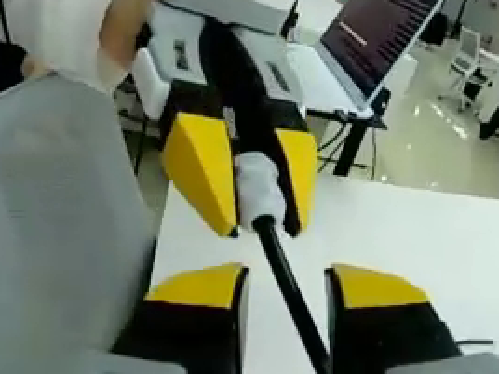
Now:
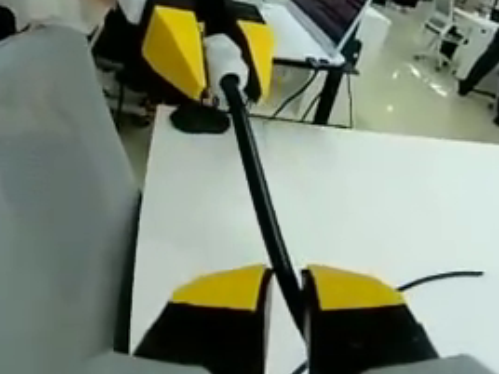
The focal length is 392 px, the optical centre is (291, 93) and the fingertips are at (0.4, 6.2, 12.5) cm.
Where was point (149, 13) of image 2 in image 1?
[170, 118]
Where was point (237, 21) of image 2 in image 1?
[274, 129]
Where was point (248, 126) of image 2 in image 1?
[282, 257]
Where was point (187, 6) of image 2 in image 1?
[215, 111]
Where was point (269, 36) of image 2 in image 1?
[309, 142]
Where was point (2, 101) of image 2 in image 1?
[15, 151]
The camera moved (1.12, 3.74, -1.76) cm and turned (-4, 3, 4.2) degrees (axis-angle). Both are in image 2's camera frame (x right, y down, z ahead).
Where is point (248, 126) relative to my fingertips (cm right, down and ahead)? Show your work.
Match in image 1: (282, 257)
Lens distortion: too large to triangulate
Estimated depth ≈ 15.4 cm
Right of the camera = (x - centre x) · depth / focal length = (248 - 291) · 15.4 / 392 = -1.7 cm
Down from the camera = (y - centre y) · depth / focal length = (126 - 93) · 15.4 / 392 = 1.3 cm
Offset = (right, down, depth) - fingertips = (-1.7, 1.3, 15.4) - (0.4, 6.2, 12.5) = (-2.1, -4.9, 2.9) cm
Would closing now pinch that exact spot? no
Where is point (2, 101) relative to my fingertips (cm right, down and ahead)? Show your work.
Match in image 1: (15, 151)
Lens distortion: too large to triangulate
Estimated depth ≈ 24.6 cm
Right of the camera ≈ -22.6 cm
Down from the camera ≈ 0.6 cm
Offset = (right, down, depth) - fingertips = (-22.6, 0.6, 24.6) - (0.4, 6.2, 12.5) = (-23.0, -5.6, 12.1) cm
Would closing now pinch that exact spot? no
